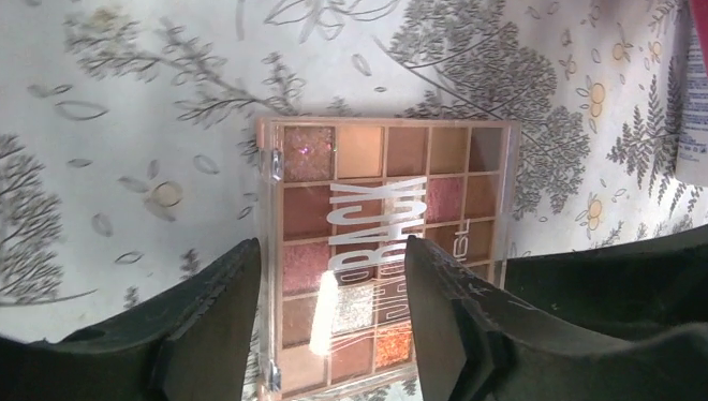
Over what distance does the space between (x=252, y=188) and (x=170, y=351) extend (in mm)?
89

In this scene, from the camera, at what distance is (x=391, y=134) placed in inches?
6.60

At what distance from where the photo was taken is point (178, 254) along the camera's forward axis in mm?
140

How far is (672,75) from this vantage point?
0.837 feet

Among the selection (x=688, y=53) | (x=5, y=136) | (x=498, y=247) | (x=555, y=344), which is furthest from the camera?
(x=688, y=53)

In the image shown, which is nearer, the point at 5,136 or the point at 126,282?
the point at 5,136

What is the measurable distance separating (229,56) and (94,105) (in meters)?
0.040

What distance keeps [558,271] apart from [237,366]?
136 millimetres

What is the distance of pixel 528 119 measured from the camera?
8.07 inches

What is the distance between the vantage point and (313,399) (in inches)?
6.87

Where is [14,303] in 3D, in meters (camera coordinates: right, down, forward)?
(-0.091, 0.028, 0.121)

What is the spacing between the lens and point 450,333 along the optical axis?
8.9cm

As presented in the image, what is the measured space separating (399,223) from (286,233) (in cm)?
4.6

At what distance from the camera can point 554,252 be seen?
23.3cm

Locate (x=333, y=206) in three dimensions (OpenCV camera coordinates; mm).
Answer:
(-7, 2, 161)

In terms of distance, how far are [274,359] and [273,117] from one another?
0.084 metres

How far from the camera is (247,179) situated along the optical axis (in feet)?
0.481

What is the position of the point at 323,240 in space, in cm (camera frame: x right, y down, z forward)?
(-1.1, 1.4, 16.1)

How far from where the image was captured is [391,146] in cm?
16.8

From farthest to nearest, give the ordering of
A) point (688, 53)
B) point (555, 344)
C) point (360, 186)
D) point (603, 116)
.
point (688, 53)
point (603, 116)
point (360, 186)
point (555, 344)

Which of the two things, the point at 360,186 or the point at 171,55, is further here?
the point at 360,186

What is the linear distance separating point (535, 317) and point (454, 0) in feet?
0.430

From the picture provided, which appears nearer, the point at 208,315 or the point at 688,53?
the point at 208,315
